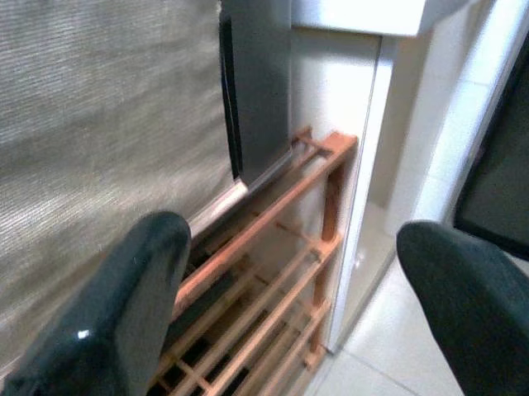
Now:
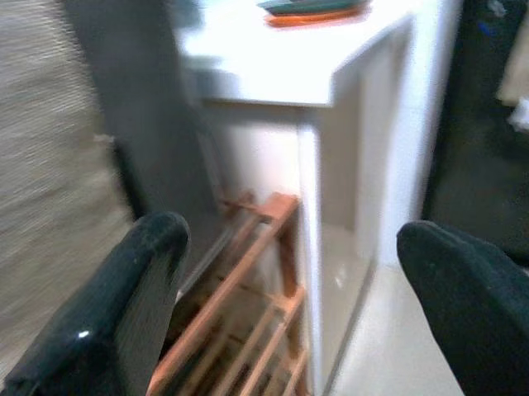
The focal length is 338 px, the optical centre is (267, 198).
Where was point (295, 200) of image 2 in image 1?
[354, 139]
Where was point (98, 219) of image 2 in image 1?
[202, 87]
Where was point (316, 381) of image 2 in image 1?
[333, 334]
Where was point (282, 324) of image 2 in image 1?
[316, 263]
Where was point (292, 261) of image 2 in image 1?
[336, 205]
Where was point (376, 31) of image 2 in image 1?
out of view
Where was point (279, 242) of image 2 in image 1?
[327, 182]
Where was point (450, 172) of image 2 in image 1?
[500, 159]
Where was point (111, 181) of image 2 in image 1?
[218, 56]
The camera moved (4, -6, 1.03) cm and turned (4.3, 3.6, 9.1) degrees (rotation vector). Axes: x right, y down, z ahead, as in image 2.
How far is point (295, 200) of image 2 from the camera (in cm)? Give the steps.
Match in image 1: (354, 139)
Lens distortion: small
Without the rotation = (354, 139) rotated by (-4.3, -3.6, -9.1) degrees = (323, 154)
Parallax in y = 154 - 200 = -46 px
Pixels from centre = 154 - 198 = -44 px
Depth = (focal length * move down - pixels from centre * move ahead) / parallax = (338 * (-6) - (-44) * 1.03) / (-46) = (-2028 - (-45.32)) / (-46) = -1982.68 / (-46) = 43.1 cm
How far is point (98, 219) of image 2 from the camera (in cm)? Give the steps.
Match in image 1: (202, 87)
Lens distortion: small
Without the rotation = (202, 87) rotated by (-4.3, -3.6, -9.1) degrees = (167, 126)
Parallax in y = 126 - 219 = -93 px
Pixels from centre = 126 - 198 = -72 px
Depth = (focal length * move down - pixels from centre * move ahead) / parallax = (338 * (-6) - (-72) * 1.03) / (-93) = (-2028 - (-74.16)) / (-93) = -1953.84 / (-93) = 21.0 cm
